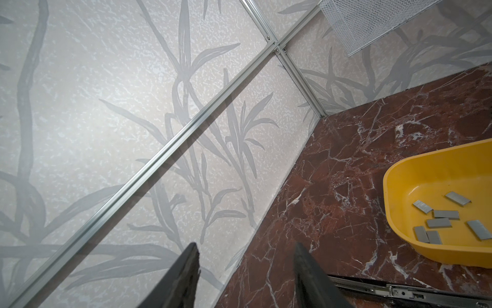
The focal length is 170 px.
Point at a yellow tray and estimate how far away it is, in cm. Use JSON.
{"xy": [441, 166], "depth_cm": 30.5}
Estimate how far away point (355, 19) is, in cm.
50.4
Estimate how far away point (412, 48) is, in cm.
54.0
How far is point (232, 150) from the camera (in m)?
0.635
